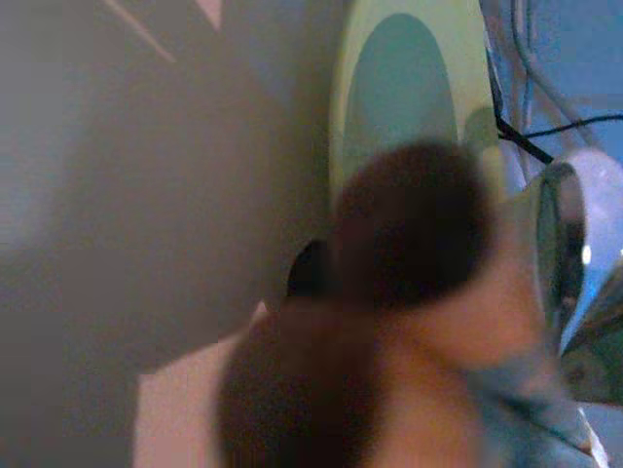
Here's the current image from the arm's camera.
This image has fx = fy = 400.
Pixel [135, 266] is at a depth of 2.7 in.
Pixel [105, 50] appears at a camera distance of 2.6 in.
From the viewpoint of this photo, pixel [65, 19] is 2.4 in away.
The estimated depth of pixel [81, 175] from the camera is 2.4 in.
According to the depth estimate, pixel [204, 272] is 3.1 in from the camera.
